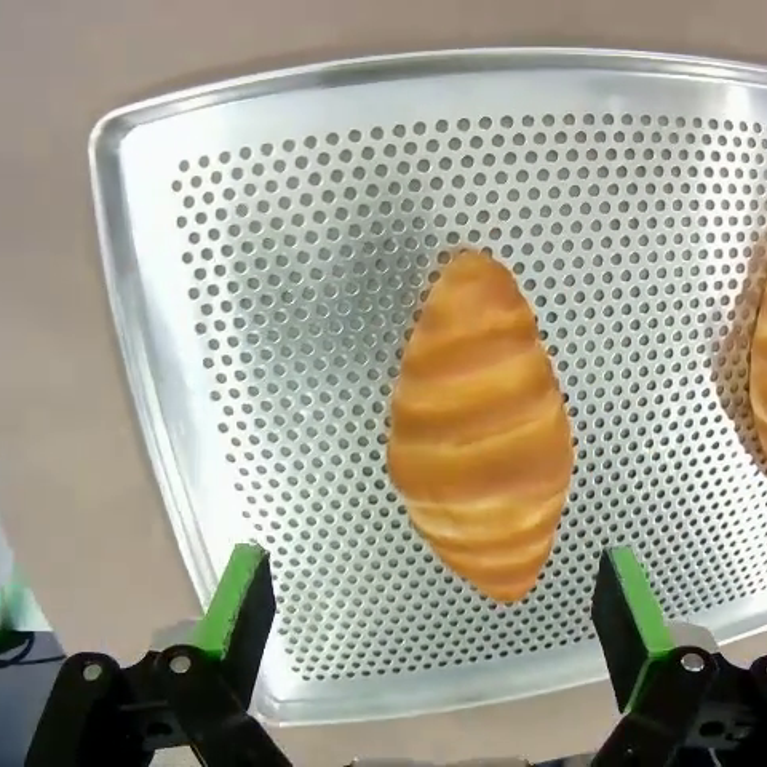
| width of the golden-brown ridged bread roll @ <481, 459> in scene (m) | 0.066 |
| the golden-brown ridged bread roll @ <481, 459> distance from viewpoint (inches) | 7.6 |
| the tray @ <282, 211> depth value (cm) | 20.1 |
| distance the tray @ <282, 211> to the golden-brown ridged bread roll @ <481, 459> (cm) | 11.5 |
